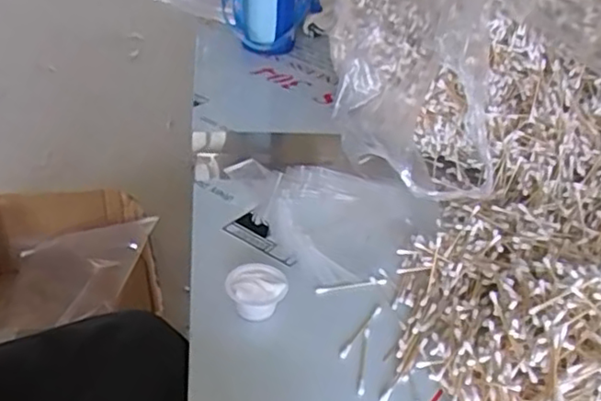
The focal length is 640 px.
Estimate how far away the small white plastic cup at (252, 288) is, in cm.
57.9
